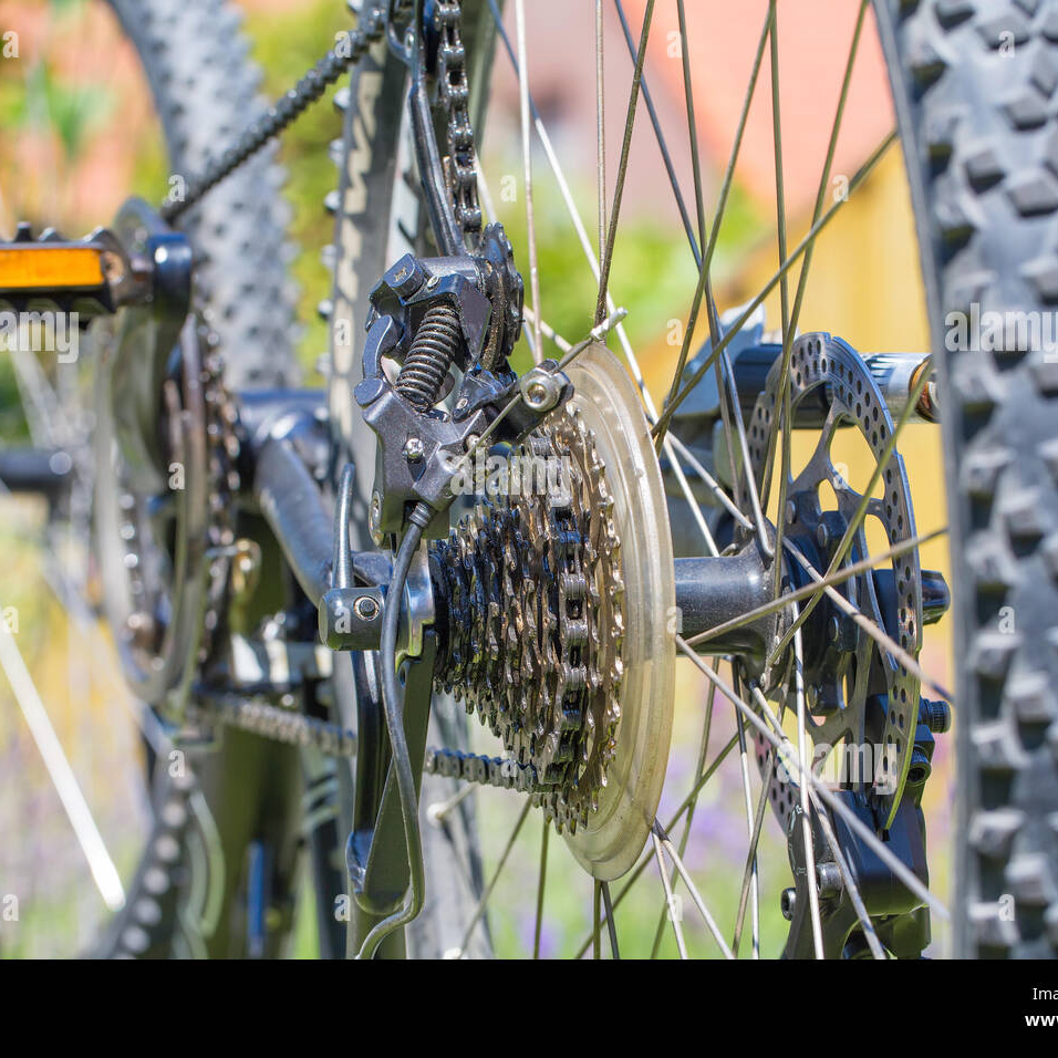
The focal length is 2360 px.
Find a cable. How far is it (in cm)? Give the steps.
Pixel: (400, 733)
Edges: (374, 953), (417, 504)
Span in the image = sqrt((417 - 374)**2 + (953 - 504)**2) = 451 px
Physical span ~ 13.7 cm
Depth = focal length * physical span / span in the image = 2360 * 13.7 / 451 = 71.7 cm
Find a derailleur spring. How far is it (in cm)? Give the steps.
Pixel: (429, 358)
Edges: (413, 403), (448, 306)
Span in the image = sqrt((448 - 413)**2 + (403 - 306)**2) = 103 px
Physical span ~ 3.2 cm
Depth = focal length * physical span / span in the image = 2360 * 3.2 / 103 = 73.3 cm
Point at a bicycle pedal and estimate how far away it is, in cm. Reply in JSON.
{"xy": [1, 278], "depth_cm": 89.1}
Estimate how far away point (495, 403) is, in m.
0.72
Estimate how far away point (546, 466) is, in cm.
71.1
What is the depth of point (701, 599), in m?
0.70
